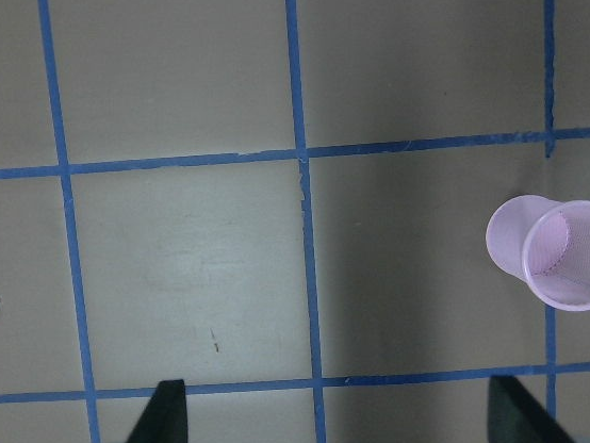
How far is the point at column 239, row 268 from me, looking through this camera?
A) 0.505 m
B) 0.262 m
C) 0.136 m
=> A)
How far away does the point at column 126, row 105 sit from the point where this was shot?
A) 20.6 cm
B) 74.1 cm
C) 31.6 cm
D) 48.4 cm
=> D)
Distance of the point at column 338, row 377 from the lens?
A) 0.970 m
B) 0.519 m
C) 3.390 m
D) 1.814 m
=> B)
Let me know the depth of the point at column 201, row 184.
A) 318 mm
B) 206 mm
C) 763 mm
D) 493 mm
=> D)
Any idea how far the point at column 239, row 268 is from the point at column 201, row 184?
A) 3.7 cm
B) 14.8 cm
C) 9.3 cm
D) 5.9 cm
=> C)
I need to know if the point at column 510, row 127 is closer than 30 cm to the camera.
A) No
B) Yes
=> A)
